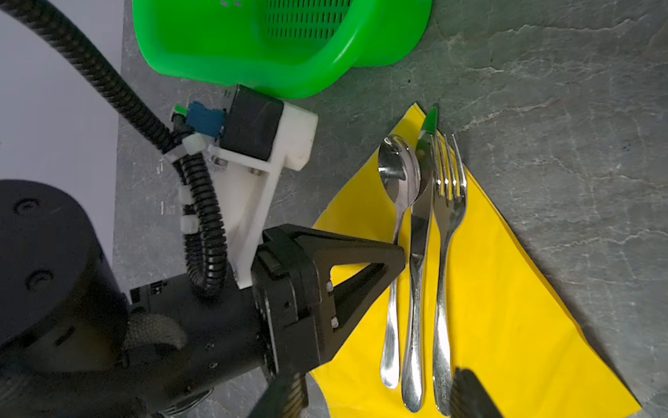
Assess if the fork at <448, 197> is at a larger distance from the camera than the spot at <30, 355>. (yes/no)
yes
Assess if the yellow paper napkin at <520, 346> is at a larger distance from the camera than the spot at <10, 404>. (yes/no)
yes
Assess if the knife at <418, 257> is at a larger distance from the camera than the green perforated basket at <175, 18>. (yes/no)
no
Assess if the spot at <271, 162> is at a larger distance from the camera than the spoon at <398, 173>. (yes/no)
no
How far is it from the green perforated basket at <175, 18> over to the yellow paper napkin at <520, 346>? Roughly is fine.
I'd say 35 centimetres.
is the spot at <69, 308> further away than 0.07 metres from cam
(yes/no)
yes
